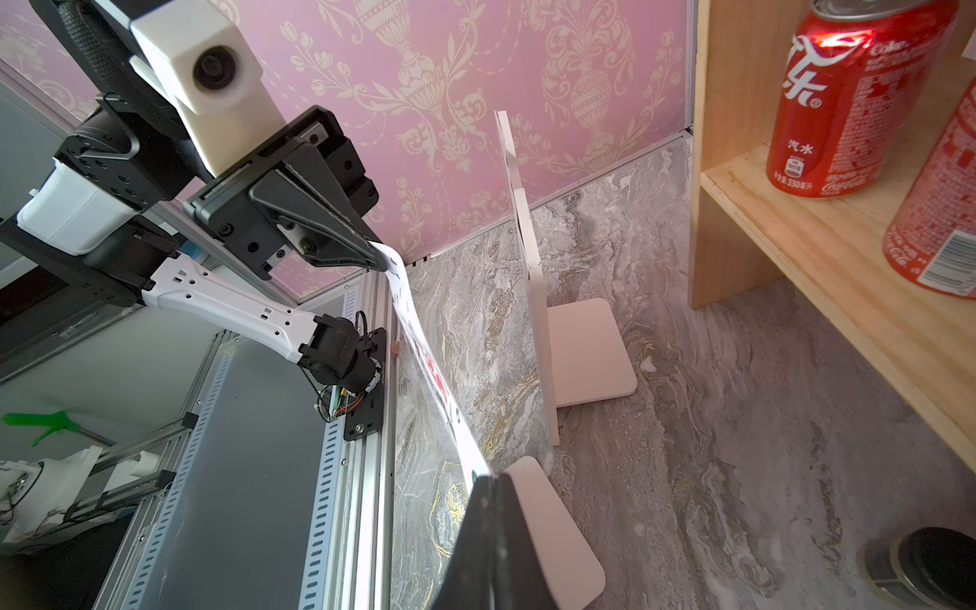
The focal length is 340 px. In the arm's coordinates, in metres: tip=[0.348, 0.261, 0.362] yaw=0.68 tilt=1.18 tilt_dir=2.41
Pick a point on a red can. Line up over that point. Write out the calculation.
Red can: at (865, 49)
Where the gripper would land: (610, 572)
Gap right in the image: about 0.199 m
Gap up in the image: about 0.189 m
Image right, in the arm's axes = (cos(yaw), sin(yaw)) = (cos(0.68), sin(0.68)) = (0.778, 0.629)
Image up, in the arm's axes = (-sin(yaw), cos(yaw)) = (-0.629, 0.778)
Move = gap right * image right + gap up * image up = 0.199 * (0.778, 0.629) + 0.189 * (-0.629, 0.778) = (0.036, 0.272) m
Goal = tip + move = (0.348, 0.261) + (0.036, 0.272) = (0.384, 0.533) m
Distance to move = sqrt(0.036^2 + 0.272^2) = 0.274 m
Lined up before the move (within 0.02 m)? 0.274 >= 0.02, so no
